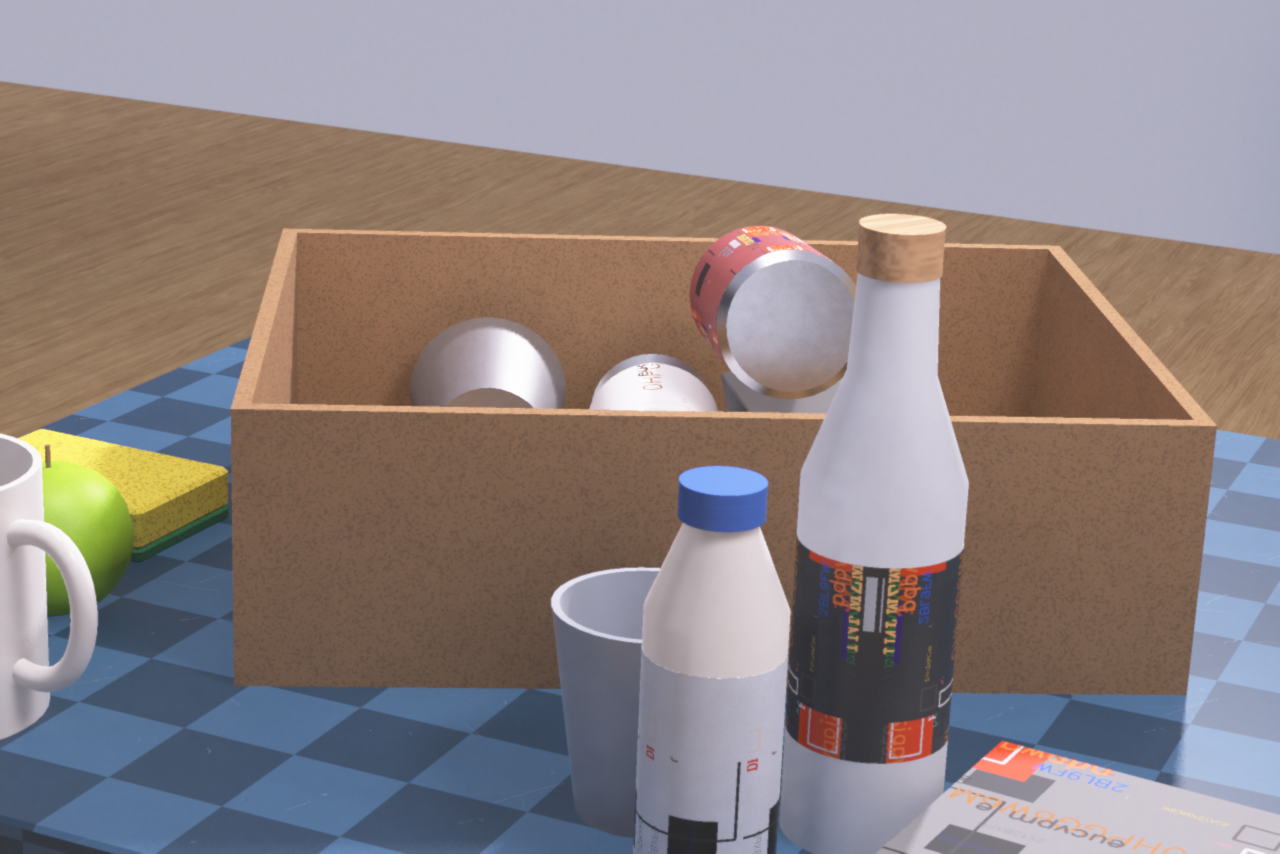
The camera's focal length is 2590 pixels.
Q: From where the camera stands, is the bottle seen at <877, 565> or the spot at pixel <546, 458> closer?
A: bottle seen at <877, 565>
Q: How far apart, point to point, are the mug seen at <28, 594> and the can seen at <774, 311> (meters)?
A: 0.339
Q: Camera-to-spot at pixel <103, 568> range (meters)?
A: 1.109
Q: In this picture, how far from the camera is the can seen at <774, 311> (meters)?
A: 1.125
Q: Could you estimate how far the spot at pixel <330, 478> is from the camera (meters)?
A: 1.041
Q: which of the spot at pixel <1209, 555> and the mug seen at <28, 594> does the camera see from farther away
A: spot at pixel <1209, 555>
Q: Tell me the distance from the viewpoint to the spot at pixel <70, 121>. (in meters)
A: 6.253
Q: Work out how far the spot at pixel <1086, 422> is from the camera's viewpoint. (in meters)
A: 1.056
